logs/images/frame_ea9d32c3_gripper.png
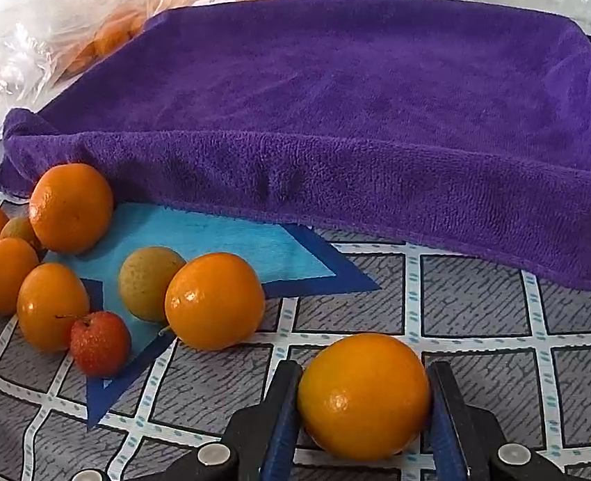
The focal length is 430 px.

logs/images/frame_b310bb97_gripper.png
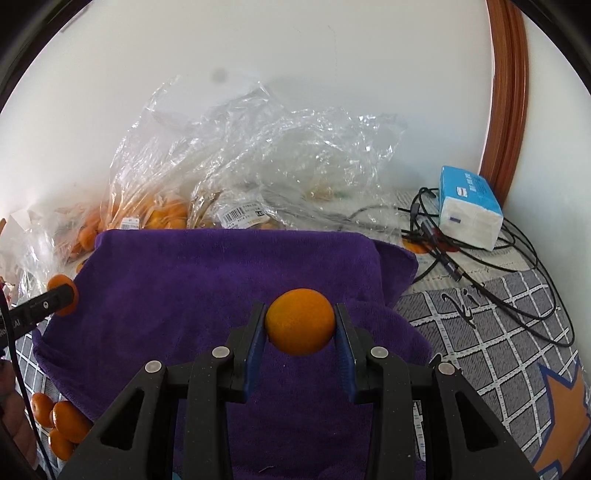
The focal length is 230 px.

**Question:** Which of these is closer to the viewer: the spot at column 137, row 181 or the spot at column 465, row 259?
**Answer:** spot at column 465, row 259

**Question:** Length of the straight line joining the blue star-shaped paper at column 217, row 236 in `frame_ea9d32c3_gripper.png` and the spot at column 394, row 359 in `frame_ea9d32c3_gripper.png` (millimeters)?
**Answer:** 102

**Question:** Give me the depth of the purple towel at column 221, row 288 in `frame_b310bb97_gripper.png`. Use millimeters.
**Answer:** 206

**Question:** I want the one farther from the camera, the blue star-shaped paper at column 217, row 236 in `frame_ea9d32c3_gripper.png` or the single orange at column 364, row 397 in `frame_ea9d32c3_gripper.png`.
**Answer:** blue star-shaped paper

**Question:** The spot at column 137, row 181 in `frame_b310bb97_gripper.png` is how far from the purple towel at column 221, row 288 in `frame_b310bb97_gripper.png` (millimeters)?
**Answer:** 234

